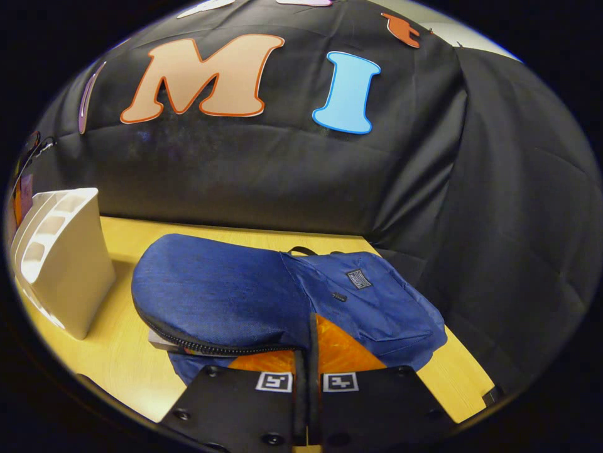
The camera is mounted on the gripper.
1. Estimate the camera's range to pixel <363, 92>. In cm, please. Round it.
45 cm
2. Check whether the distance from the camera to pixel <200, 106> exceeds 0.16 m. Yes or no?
yes
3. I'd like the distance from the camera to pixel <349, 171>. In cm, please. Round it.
56 cm
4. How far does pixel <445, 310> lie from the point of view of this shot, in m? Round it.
0.65 m
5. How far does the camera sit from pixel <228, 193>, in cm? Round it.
52 cm
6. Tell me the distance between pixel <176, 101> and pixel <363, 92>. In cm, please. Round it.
52 cm
